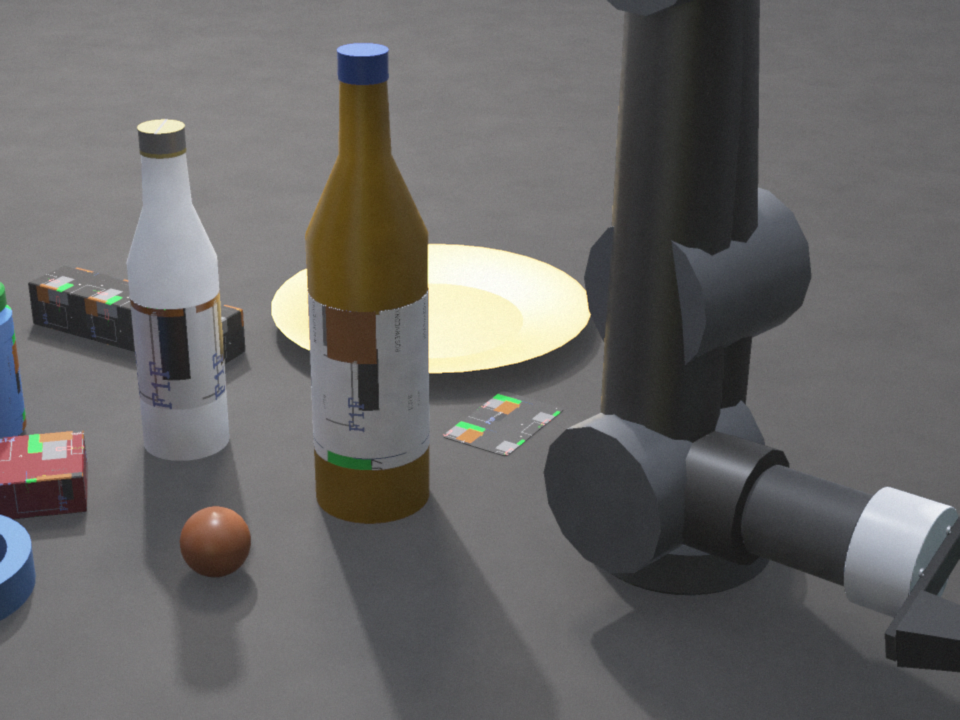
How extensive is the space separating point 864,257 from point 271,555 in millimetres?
708

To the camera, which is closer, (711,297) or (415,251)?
(711,297)

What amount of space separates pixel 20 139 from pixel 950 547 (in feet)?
4.065

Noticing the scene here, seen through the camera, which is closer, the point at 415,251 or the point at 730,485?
the point at 730,485

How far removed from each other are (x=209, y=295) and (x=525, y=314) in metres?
0.338

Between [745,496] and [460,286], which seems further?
[460,286]

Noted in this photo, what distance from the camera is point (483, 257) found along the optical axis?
53.82 inches

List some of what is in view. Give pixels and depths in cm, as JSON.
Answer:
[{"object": "ball", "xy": [215, 542], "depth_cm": 90.8}]

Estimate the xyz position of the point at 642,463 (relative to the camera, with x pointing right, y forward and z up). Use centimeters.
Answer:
(8.9, 84.1, -5.7)

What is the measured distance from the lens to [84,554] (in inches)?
37.55

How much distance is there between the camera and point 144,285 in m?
1.008

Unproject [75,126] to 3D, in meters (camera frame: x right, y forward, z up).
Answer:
(-0.467, 1.762, 0.269)

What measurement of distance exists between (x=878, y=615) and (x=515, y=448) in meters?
0.289

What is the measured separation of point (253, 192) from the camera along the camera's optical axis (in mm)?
1564

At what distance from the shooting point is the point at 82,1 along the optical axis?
2.342m

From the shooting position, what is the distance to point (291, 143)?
5.619 feet

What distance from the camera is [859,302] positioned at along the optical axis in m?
1.324

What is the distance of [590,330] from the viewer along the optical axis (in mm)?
1266
